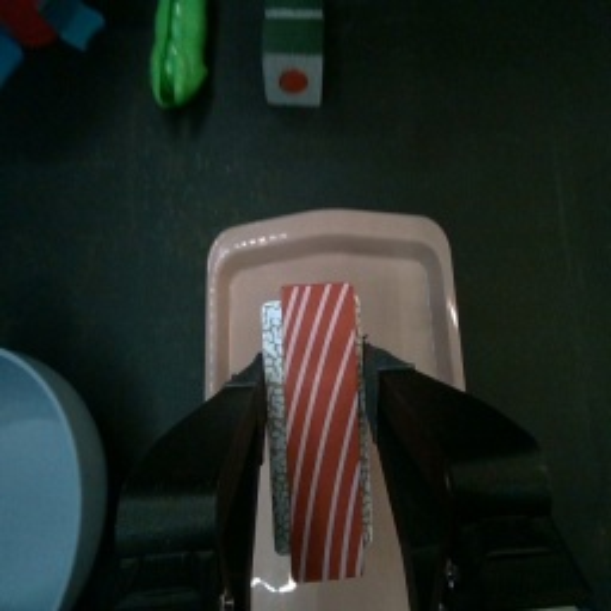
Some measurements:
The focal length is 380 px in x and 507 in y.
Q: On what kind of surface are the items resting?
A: The items are resting on a dark, flat surface.
Q: what is distance of point column 583, row 285 to the camera
(in cm) Round it. Leave out the unit.
A: 23
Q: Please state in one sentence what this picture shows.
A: The picture shows a gripper holding a red and white striped object above a pale tray, with several other colourful items nearby.
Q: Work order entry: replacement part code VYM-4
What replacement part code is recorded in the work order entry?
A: The recorded replacement part code is VYM-4.
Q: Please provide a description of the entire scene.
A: A black gripper holds a red block with white stripes and speckled pale sides, resembling a toy piece of salmon sushi, over a pale pinkish tray. A light blue, round-rimmed dish is partly visible at the left. A green pod-shaped object, a small green and white box with a red dot, and some blue and red items lie near the top.
